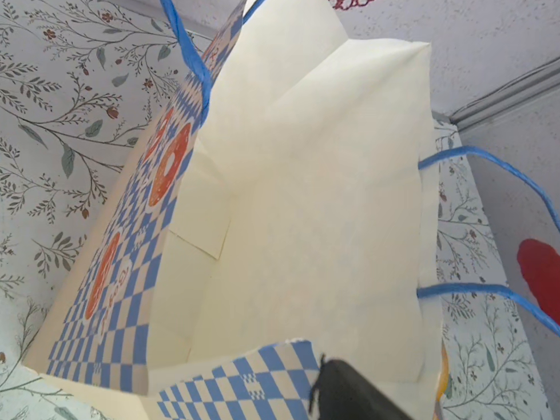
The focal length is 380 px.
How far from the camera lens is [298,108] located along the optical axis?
339 mm

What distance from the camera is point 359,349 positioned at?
246 millimetres

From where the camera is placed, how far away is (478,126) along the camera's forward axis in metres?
0.970

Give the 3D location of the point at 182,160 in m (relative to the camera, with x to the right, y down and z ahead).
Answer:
(-0.043, -0.021, 0.169)

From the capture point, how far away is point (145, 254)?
159 millimetres

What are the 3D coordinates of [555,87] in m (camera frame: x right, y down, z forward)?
(0.457, -0.212, 0.871)

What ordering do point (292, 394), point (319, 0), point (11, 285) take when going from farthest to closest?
1. point (11, 285)
2. point (319, 0)
3. point (292, 394)

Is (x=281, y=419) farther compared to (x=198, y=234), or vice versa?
(x=198, y=234)

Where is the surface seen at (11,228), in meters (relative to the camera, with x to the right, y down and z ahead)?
(-0.262, 0.022, 0.328)

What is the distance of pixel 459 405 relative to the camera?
65.8cm

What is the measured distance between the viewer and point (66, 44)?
42.1 cm

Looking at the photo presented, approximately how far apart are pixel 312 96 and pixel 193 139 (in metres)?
0.177

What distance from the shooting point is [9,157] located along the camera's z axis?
0.342 m

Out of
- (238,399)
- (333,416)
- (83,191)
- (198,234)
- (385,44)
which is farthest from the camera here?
(198,234)

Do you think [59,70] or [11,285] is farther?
[59,70]

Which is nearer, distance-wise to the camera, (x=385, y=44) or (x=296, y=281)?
(x=385, y=44)

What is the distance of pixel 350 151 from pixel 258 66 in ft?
0.314

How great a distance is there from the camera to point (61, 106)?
39.6 cm

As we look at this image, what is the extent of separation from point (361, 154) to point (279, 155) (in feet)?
0.383

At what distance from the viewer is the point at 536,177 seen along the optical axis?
89.3cm

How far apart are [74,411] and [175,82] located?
15.42 inches

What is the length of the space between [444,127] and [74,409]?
0.827 metres

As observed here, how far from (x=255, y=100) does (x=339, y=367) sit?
0.896ft
